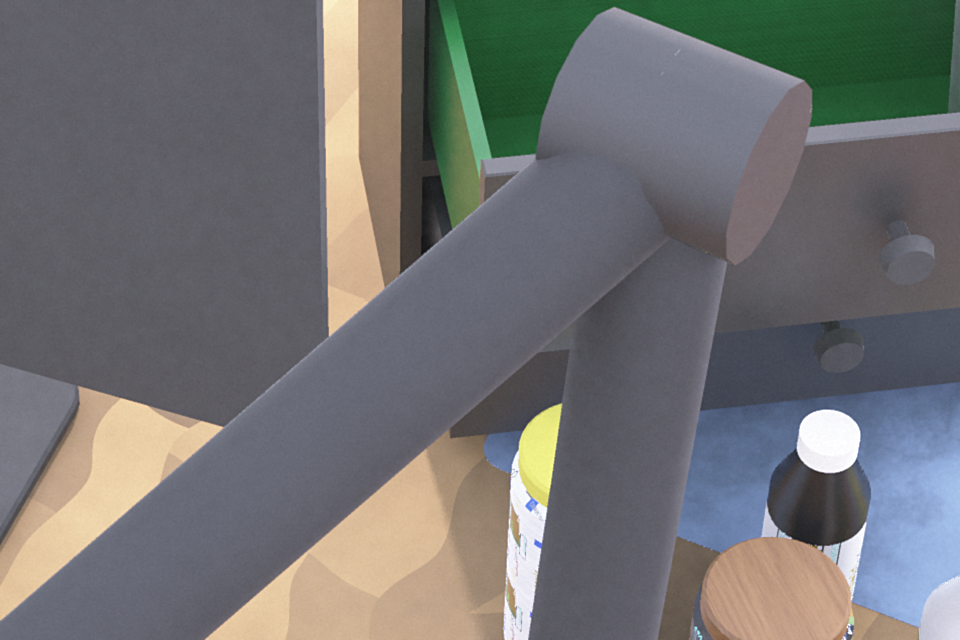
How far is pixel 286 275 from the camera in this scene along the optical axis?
4.758 ft

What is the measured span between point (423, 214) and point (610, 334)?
605mm

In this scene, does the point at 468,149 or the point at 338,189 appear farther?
the point at 338,189

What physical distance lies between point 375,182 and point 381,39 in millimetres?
133

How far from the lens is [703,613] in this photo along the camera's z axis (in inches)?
58.51

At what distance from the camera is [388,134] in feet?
5.45

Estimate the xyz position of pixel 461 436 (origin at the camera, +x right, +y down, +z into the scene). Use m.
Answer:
(-0.010, 0.064, 1.674)

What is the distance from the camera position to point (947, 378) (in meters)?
1.71

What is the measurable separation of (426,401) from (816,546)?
52.2 centimetres

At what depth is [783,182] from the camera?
108.8 cm

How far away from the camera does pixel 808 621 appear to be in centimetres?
147.4

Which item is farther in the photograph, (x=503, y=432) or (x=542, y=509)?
(x=503, y=432)

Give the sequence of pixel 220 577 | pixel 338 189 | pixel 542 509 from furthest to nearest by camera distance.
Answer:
pixel 338 189 → pixel 542 509 → pixel 220 577

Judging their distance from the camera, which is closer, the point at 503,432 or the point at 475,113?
the point at 475,113

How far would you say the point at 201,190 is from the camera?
4.683ft

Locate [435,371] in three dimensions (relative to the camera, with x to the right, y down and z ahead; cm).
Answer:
(-1.5, 1.8, 105.6)

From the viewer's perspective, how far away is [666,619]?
161.0 cm

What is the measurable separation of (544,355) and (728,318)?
0.463ft

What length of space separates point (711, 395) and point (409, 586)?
20.4 centimetres

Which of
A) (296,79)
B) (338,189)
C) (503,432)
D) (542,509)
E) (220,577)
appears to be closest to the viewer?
(220,577)

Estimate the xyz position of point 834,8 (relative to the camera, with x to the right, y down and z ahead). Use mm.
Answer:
(189, -166, 1618)

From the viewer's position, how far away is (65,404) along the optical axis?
5.540ft

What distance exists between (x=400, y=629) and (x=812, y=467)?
24.3cm
